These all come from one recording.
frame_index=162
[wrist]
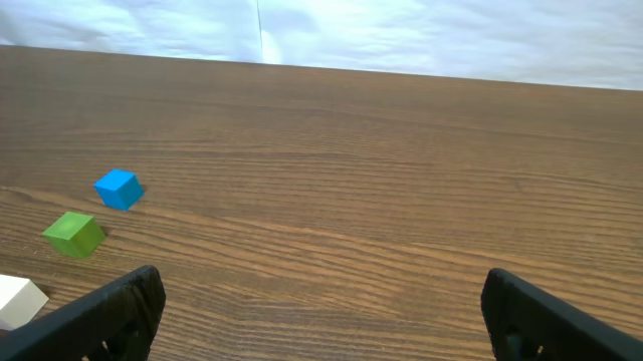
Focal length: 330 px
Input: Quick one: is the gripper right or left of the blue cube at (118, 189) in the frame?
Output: right
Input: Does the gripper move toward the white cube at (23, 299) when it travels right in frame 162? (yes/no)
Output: no
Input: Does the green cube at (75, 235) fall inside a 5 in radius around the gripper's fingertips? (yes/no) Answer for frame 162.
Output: no
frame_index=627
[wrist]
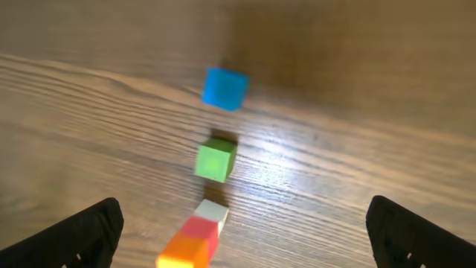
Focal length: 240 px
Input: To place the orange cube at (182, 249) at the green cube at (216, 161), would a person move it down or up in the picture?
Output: up
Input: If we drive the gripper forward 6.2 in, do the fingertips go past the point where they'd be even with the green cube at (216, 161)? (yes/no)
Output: yes
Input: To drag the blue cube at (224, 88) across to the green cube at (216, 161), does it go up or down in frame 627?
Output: down
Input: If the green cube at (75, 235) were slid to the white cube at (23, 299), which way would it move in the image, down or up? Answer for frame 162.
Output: down
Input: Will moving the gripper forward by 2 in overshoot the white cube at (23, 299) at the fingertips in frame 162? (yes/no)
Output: no
